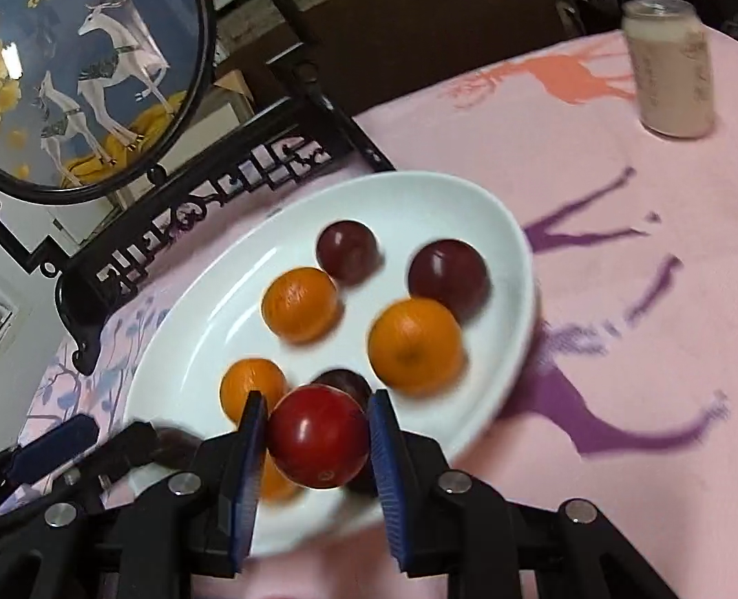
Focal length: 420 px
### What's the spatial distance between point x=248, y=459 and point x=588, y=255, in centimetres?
approx. 19.0 centimetres

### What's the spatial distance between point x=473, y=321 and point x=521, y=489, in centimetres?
approx. 8.5 centimetres

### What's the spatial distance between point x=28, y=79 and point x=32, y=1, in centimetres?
approx. 8.2 centimetres

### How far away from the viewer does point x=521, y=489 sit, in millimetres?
approx. 144 millimetres

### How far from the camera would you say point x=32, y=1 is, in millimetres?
approx. 222 millimetres

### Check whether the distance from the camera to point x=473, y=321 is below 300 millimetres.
yes

